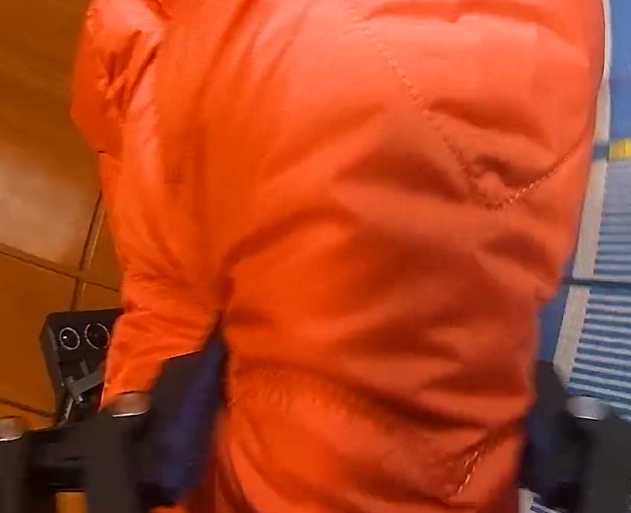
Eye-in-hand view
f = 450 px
the surface at (167, 461) distance from the surface at (22, 201):
113.9 cm.
additional distance the surface at (22, 201) beyond the surface at (391, 233):
87.4 cm.
camera depth of the surface at (426, 204):
7.3 cm.
the surface at (36, 112) depth estimate:
91.1 cm.
3D dist the surface at (391, 233) to the surface at (398, 377):
2.5 cm.
the surface at (167, 461) observed depth:
7.4 cm.
